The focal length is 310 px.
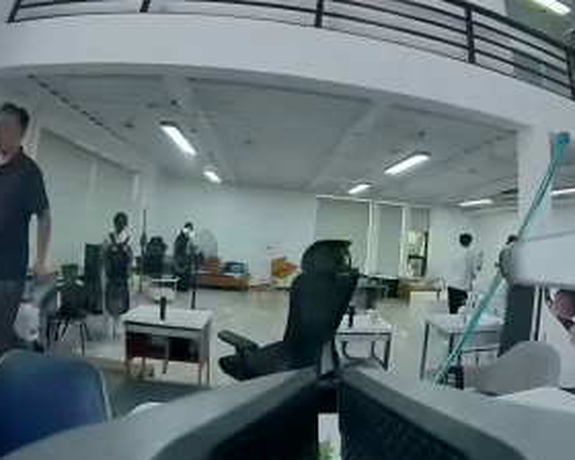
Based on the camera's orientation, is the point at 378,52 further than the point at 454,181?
No

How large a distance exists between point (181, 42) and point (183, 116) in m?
1.536

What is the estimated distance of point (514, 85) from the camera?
84.22 inches

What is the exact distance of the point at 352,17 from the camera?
2254 millimetres

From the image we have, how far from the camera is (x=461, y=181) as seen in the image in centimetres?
456.9

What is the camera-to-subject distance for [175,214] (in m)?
5.563

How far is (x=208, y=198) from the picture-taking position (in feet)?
18.614

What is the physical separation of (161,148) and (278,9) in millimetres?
3436

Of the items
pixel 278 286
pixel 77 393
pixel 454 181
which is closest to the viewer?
pixel 77 393

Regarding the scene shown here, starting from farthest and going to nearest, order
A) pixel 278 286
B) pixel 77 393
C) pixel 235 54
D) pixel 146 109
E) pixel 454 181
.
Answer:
pixel 278 286 > pixel 454 181 > pixel 146 109 > pixel 235 54 > pixel 77 393

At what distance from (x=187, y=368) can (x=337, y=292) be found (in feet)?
5.522

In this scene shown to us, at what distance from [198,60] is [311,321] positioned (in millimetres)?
1906

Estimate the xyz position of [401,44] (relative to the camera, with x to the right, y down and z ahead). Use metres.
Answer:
(0.865, -1.458, 2.089)

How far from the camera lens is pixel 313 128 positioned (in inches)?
137.91

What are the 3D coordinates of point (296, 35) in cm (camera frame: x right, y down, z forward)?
(4.6, -142.6, 204.9)

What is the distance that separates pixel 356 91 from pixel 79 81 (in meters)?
2.691

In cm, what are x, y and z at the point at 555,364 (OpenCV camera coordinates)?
(94.7, 49.5, 82.8)

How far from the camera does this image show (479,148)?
11.412ft

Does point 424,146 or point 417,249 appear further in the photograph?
point 417,249

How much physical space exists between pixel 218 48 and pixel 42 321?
2.866 m

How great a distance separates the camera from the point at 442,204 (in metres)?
4.917

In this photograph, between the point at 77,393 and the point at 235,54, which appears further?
the point at 235,54

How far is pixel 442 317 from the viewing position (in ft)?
7.994
